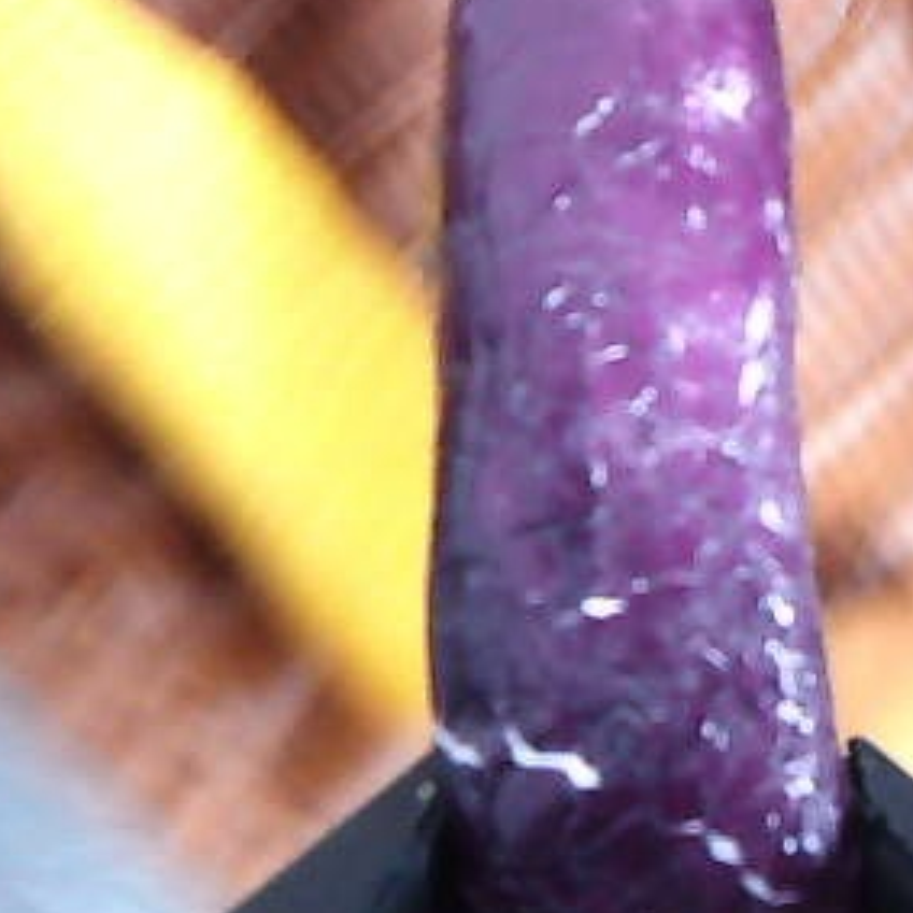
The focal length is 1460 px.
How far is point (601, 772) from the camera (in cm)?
10.0
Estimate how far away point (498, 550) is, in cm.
10.4
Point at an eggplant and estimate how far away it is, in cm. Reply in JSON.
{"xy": [630, 530], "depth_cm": 10.2}
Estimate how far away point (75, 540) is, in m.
0.243
